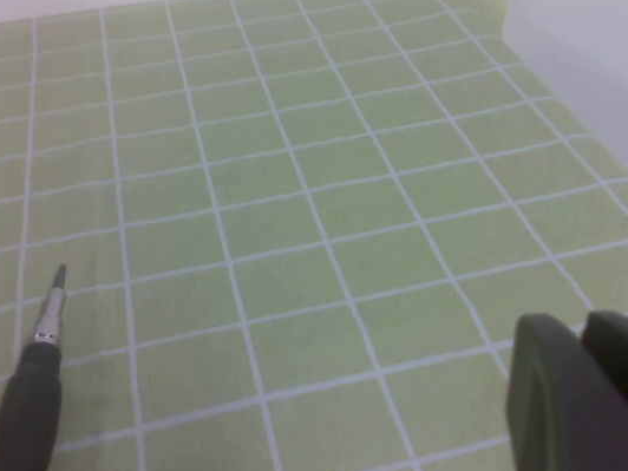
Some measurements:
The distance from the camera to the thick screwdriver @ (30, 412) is 274mm.
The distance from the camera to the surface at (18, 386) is 284mm.
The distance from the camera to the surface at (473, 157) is 395mm.
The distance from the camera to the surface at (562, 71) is 647mm.
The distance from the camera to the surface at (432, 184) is 380mm.
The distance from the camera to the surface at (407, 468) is 262mm.
